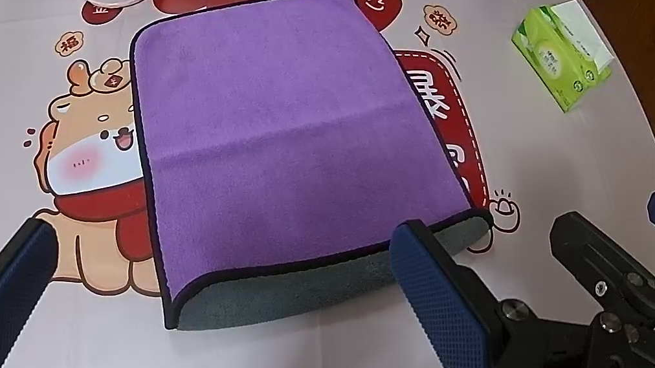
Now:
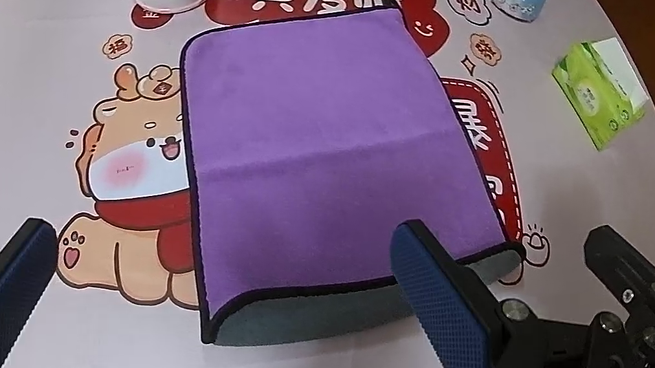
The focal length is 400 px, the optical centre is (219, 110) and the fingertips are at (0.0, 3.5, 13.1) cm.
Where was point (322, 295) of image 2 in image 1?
[282, 274]
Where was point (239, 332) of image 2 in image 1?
[201, 316]
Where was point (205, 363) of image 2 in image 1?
[173, 349]
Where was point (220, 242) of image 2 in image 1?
[178, 228]
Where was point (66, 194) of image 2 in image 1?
[30, 193]
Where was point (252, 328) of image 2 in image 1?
[214, 310]
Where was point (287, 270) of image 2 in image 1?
[248, 250]
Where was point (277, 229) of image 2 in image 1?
[236, 211]
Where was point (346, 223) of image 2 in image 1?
[307, 201]
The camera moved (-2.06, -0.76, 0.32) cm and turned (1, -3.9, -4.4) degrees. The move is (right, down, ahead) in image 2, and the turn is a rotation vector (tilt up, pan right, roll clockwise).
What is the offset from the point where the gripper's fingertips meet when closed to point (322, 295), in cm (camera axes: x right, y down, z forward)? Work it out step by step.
In image 1: (282, 274)
Lens distortion: too large to triangulate
Depth by eye ~ 27.4 cm
Right of the camera ~ 7.9 cm
Down from the camera ~ 14.2 cm
Offset = (right, down, depth) - fingertips = (7.9, 14.2, 27.4) - (0.0, 3.5, 13.1) = (7.9, 10.7, 14.3) cm
Would the fingertips close on that exact spot? no
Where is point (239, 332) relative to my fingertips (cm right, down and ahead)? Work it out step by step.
In image 1: (201, 316)
Lens distortion: too large to triangulate
Depth by eye ~ 26.1 cm
Right of the camera ~ 1.5 cm
Down from the camera ~ 16.4 cm
Offset = (right, down, depth) - fingertips = (1.5, 16.4, 26.1) - (0.0, 3.5, 13.1) = (1.5, 12.9, 13.0) cm
Would the fingertips close on that exact spot? no
